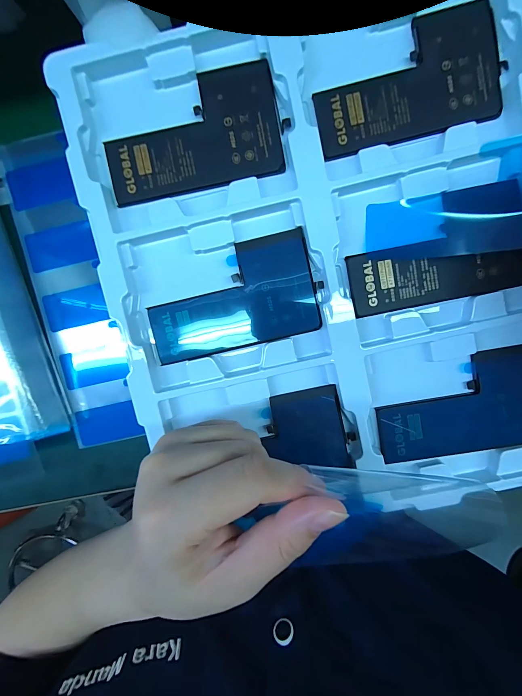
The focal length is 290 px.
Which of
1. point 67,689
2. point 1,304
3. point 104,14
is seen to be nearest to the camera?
point 67,689

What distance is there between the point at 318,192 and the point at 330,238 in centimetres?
2.8

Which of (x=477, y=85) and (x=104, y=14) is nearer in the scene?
(x=477, y=85)

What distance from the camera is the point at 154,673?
15.7 centimetres

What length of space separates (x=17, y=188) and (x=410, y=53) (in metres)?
0.34

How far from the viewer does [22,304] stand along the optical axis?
26.7 cm

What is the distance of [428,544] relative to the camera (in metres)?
0.19

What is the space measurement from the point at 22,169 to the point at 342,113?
30.7 centimetres

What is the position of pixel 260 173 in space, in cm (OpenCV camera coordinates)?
(0.0, -10.8, 17.8)

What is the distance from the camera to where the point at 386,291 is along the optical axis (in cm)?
18.3

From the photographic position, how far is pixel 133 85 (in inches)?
7.01

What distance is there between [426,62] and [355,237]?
0.11 meters

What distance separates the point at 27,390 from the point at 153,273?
17.8 cm

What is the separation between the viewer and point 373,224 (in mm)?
184

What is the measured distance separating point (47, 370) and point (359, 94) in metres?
0.34

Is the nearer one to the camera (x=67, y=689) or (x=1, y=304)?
(x=67, y=689)

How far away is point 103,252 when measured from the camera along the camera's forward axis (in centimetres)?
18.0

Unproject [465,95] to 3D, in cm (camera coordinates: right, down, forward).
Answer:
(12.2, -15.1, 17.1)

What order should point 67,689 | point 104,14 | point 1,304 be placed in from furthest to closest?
point 1,304
point 104,14
point 67,689

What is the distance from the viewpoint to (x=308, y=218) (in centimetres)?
17.4

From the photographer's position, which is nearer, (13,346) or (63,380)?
(13,346)

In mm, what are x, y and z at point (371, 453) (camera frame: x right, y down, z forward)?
(71, 68, 185)

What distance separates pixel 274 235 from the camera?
184 millimetres
